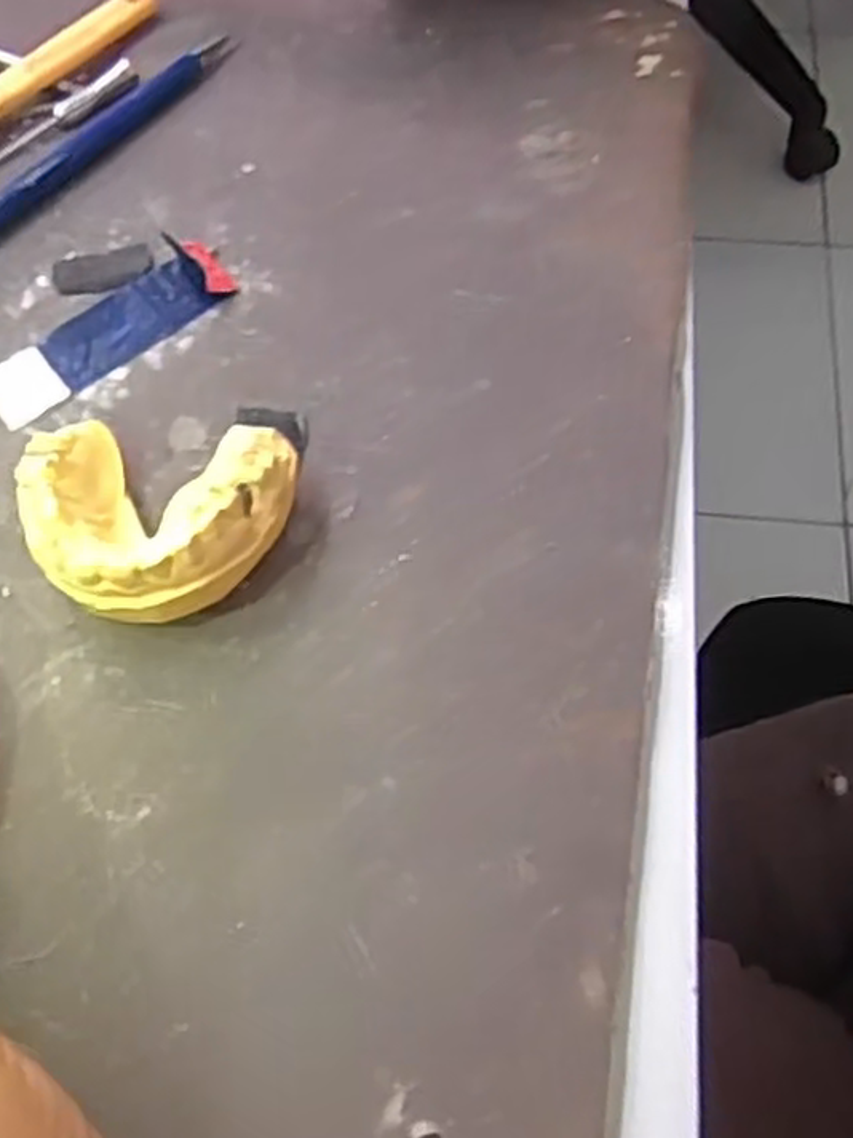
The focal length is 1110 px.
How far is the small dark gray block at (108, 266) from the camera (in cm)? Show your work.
Edge pixels: (51, 280), (154, 262)
True size ~ 3.0 cm
Apparent size = sqrt((154 - 51)**2 + (280 - 262)**2) = 105 px
Depth = focal length * true size / apparent size = 1110 * 3.0 / 105 = 31.7 cm
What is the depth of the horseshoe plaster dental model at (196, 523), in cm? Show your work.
Edge pixels: (15, 491), (297, 491)
True size ~ 6.6 cm
Apparent size = 297 - 15 = 282 px
Depth = focal length * true size / apparent size = 1110 * 6.6 / 282 = 26.0 cm
